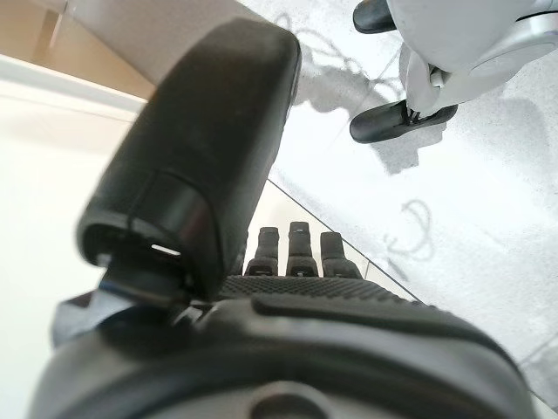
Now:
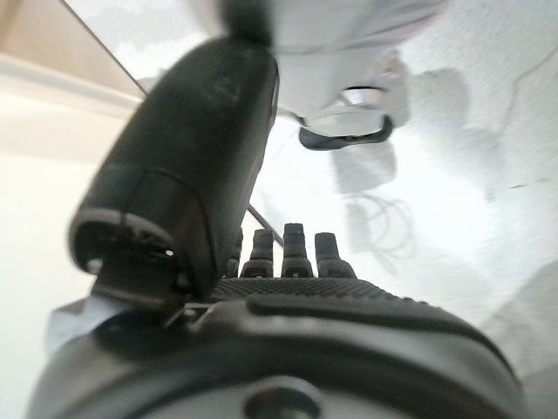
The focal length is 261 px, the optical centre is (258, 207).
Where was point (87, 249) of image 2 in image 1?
on the gripper
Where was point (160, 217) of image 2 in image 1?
on the gripper
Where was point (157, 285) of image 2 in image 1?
on the gripper
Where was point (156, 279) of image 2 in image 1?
on the gripper
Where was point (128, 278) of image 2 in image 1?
on the gripper
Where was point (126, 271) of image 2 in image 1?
on the gripper
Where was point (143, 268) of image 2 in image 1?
on the gripper
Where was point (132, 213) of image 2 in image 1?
on the gripper
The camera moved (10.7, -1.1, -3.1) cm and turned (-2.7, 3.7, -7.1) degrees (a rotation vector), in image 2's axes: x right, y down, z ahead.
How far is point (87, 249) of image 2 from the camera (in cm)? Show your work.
In image 1: it moves with the camera, so can't triangulate
Depth by eye ≈ 5.7 cm
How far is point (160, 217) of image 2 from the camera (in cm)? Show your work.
In image 1: it moves with the camera, so can't triangulate
Depth by eye ≈ 5.0 cm
